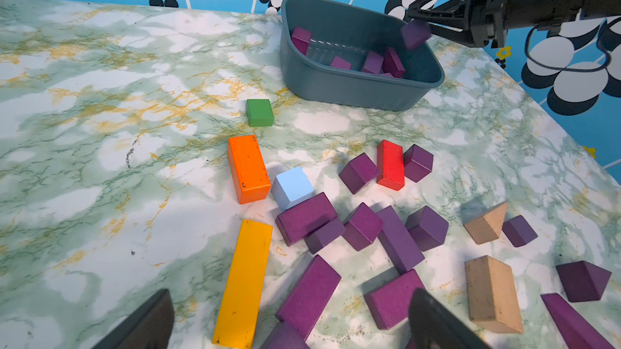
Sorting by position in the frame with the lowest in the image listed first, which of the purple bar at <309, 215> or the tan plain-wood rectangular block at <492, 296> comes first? the tan plain-wood rectangular block
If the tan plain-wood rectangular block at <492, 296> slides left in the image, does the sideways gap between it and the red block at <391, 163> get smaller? yes
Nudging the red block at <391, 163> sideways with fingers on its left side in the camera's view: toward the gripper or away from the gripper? away from the gripper
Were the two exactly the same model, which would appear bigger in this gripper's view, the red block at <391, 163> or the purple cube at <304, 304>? the purple cube
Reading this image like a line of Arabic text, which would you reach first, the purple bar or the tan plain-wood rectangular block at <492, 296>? the tan plain-wood rectangular block
